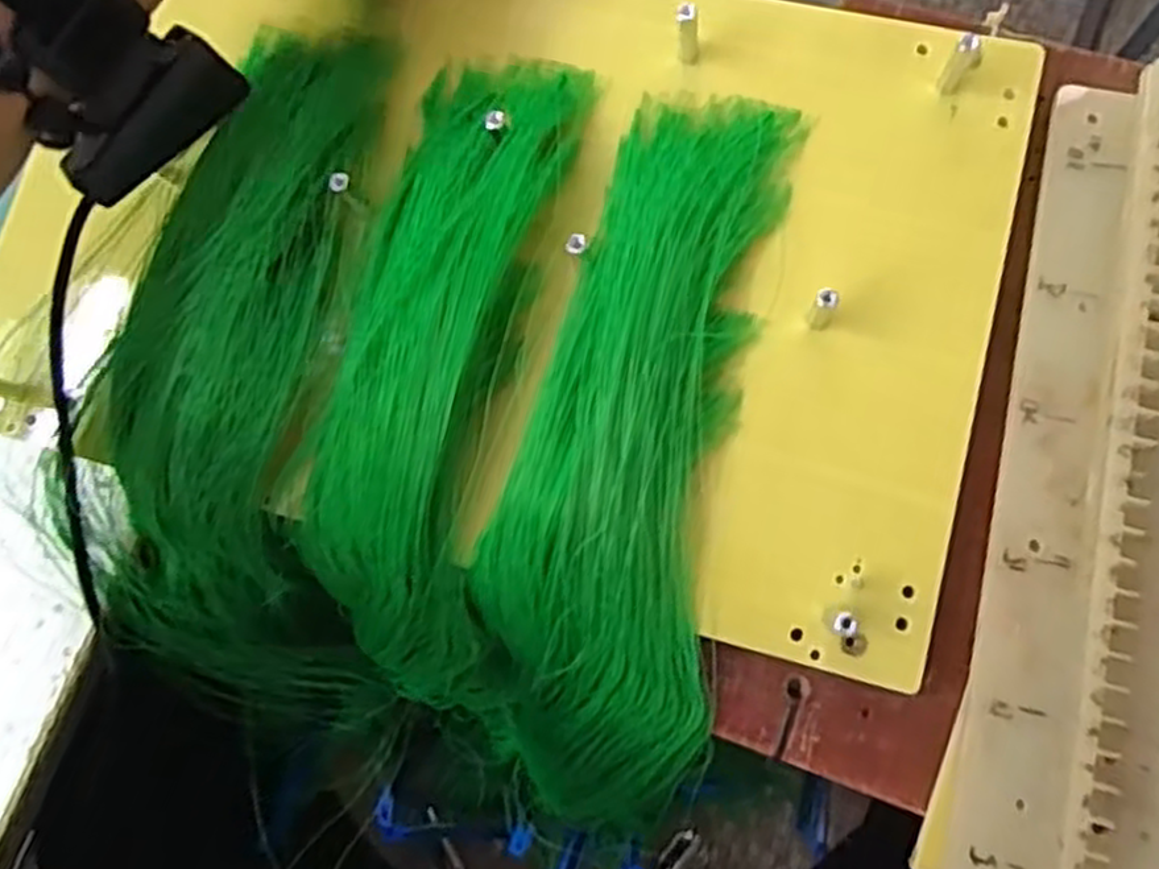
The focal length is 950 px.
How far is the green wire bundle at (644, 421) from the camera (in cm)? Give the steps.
Endpoints: (672, 99), (560, 822)
Physical size ~ 26.9 cm
Size in pixels = sqrt((672 - 560)**2 + (822 - 99)**2) = 732 px
Depth = focal length * physical size / size in pixels = 950 * 26.9 / 732 = 34.9 cm
